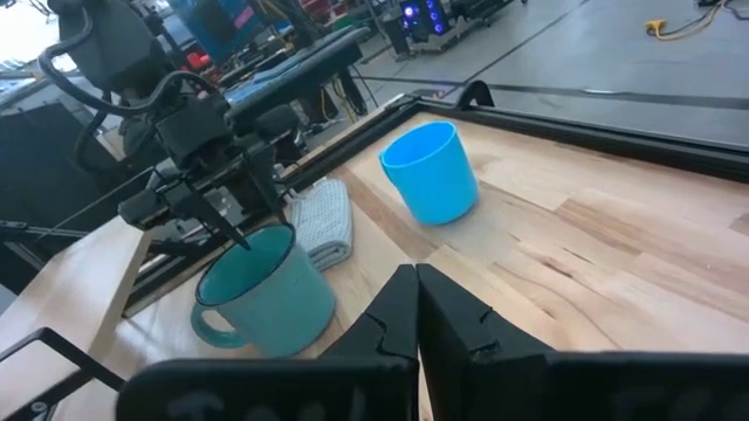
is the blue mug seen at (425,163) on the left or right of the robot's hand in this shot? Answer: right
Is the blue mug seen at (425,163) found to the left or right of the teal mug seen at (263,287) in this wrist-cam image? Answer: right
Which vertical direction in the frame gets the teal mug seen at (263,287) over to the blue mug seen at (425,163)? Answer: up
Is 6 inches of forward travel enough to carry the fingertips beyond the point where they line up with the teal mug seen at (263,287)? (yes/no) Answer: no
